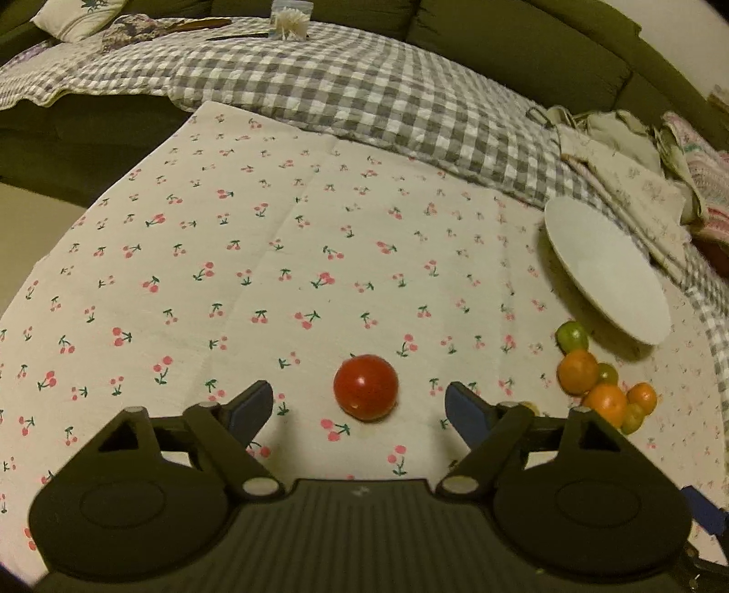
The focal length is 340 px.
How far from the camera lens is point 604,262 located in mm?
353

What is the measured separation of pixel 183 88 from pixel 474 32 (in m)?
0.694

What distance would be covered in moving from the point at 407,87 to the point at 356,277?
286 millimetres

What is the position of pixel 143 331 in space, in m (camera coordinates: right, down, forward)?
(-0.143, 0.016, 0.191)

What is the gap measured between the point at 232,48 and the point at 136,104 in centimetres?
16.6

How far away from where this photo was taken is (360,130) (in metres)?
0.358

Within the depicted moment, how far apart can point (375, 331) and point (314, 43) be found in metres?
0.492

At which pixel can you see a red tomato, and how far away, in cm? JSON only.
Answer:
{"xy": [366, 387], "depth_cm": 18.1}

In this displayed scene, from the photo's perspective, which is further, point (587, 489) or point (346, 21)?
point (346, 21)

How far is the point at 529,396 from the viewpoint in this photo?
0.230 m

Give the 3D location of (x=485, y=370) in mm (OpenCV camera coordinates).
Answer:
(92, 47, 234)

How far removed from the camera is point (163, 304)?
0.206 metres

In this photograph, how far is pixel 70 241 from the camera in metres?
0.210

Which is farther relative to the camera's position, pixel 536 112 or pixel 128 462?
pixel 536 112

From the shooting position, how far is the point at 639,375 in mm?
270

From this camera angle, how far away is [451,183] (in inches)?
14.14

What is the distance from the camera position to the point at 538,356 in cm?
25.4
